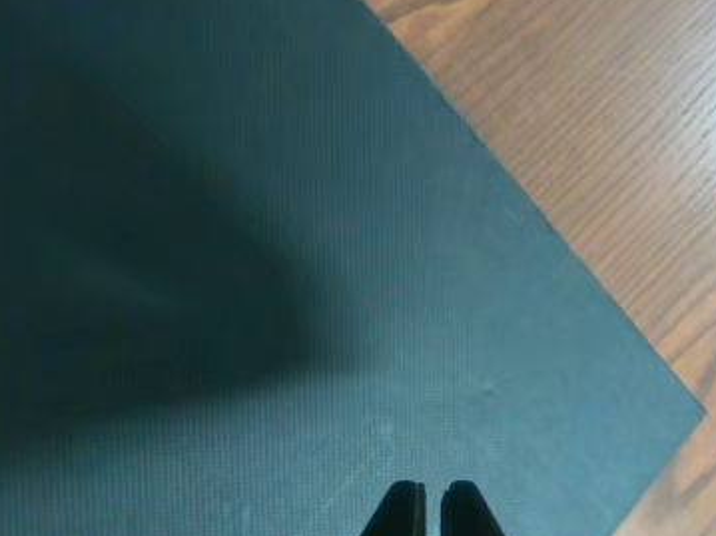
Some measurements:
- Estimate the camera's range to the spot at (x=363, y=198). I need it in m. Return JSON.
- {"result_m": 0.220}
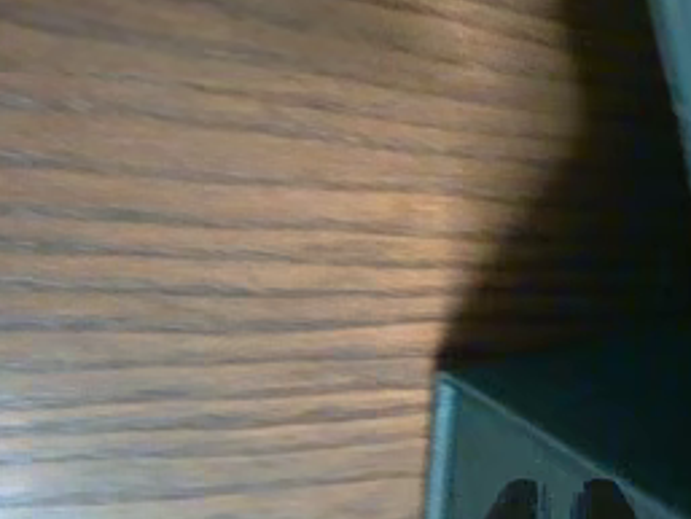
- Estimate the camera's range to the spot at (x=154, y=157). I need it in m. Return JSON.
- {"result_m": 0.138}
